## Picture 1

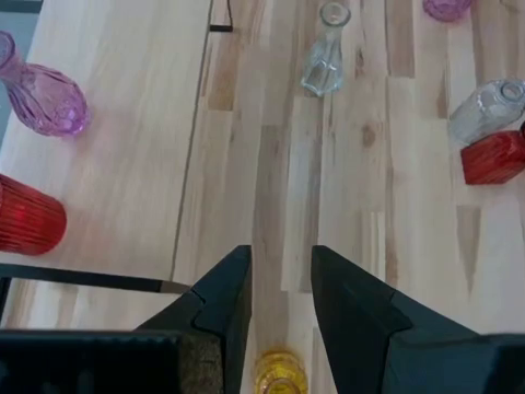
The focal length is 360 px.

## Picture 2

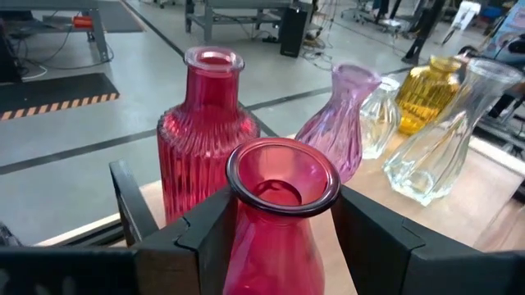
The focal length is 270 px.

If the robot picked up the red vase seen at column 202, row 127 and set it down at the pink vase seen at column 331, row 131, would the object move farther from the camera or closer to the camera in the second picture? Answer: farther
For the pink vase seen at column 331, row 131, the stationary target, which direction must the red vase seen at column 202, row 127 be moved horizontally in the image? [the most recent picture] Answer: right
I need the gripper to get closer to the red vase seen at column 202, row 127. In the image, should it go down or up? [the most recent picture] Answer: up
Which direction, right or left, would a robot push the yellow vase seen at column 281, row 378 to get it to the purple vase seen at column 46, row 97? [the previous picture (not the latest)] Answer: left
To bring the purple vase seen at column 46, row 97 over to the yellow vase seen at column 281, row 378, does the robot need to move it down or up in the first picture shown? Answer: down
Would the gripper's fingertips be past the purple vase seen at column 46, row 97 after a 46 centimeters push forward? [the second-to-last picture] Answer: yes
